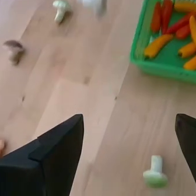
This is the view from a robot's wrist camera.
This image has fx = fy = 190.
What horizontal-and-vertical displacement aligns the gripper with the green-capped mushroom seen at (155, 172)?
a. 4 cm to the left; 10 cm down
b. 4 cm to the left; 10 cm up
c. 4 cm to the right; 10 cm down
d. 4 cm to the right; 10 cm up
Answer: c
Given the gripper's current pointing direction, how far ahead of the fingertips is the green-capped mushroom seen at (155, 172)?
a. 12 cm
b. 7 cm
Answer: b
